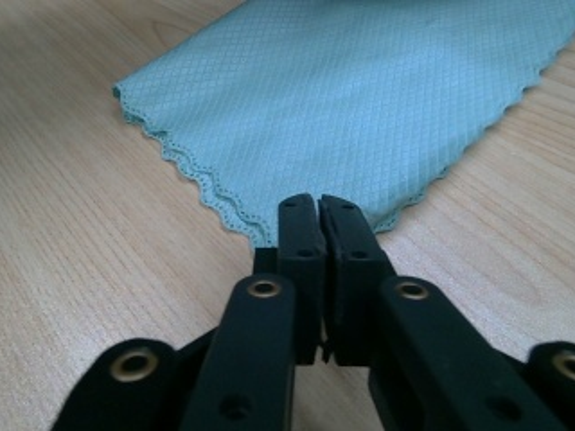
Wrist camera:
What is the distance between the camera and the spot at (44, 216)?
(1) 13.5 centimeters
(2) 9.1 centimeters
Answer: (1)
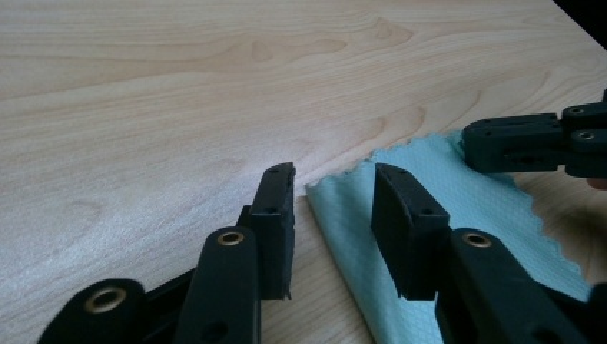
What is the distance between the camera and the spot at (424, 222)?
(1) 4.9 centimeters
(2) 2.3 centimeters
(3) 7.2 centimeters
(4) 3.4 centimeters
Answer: (3)
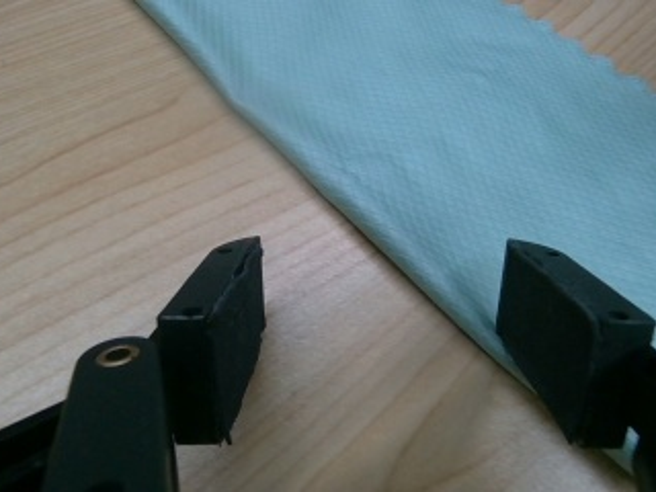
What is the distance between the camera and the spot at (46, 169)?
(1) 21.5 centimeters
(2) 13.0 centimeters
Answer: (2)
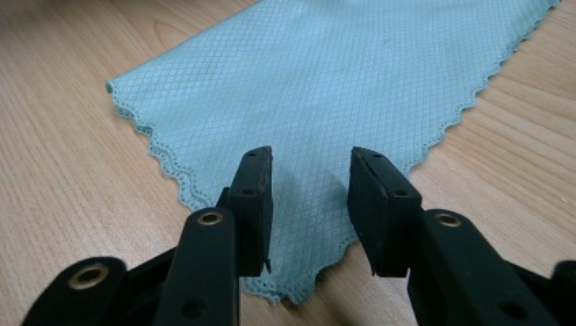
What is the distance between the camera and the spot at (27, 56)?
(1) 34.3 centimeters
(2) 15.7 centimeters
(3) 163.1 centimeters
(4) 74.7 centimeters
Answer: (2)
